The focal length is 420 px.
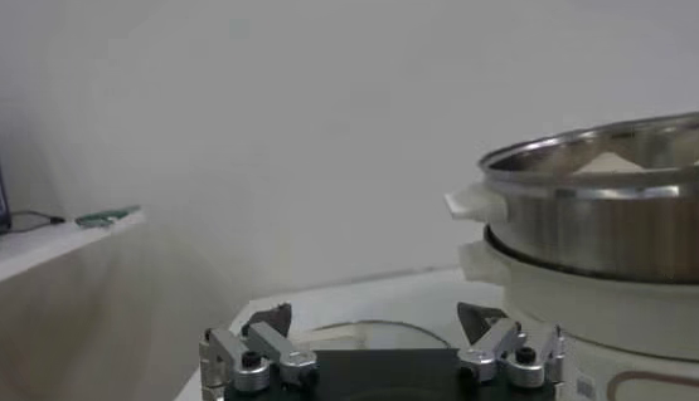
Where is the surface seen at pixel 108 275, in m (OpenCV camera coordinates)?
(-0.469, 0.147, 0.803)

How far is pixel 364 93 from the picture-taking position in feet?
2.254

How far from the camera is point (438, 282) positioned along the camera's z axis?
67.3 cm

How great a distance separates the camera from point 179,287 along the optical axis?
0.790 metres

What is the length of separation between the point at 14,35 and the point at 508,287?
91.2cm

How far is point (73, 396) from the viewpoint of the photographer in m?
0.860

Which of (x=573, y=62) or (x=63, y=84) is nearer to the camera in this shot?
(x=573, y=62)

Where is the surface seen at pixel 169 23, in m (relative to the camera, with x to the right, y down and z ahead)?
(-0.304, -0.299, 0.708)

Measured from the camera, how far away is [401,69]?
0.673 m

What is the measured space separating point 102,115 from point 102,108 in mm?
11

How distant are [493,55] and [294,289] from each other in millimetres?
523

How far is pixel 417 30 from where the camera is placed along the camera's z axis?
659 millimetres

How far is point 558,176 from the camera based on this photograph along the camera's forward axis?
284mm

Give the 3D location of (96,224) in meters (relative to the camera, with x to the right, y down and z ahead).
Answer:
(-0.345, 0.033, 0.562)

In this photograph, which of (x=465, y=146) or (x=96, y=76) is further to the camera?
(x=96, y=76)

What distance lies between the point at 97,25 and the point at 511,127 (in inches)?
28.57

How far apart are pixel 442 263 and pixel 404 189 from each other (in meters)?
0.148

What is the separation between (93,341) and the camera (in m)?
0.831

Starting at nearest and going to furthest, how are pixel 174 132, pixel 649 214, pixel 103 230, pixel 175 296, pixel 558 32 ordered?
pixel 649 214
pixel 103 230
pixel 558 32
pixel 174 132
pixel 175 296

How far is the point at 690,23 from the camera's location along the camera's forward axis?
61.0cm

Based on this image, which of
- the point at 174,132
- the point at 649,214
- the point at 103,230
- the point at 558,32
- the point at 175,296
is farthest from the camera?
the point at 175,296

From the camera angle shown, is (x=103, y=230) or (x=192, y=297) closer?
(x=103, y=230)

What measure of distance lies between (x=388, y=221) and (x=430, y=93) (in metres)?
0.225
